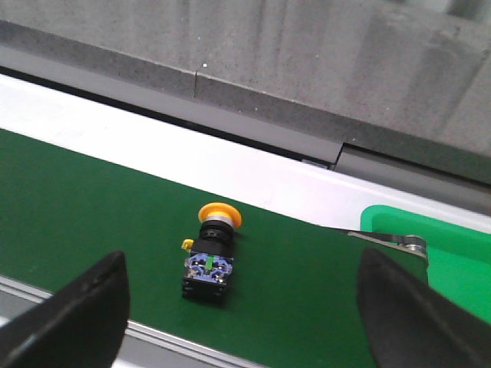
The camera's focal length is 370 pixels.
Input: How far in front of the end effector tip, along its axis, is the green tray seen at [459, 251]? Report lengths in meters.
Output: 0.269 meters forward.
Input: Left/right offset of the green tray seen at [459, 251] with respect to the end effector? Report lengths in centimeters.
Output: Probably 24.1 centimeters right.
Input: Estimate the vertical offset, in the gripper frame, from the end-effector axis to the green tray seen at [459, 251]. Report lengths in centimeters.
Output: Go 15.9 centimeters down.
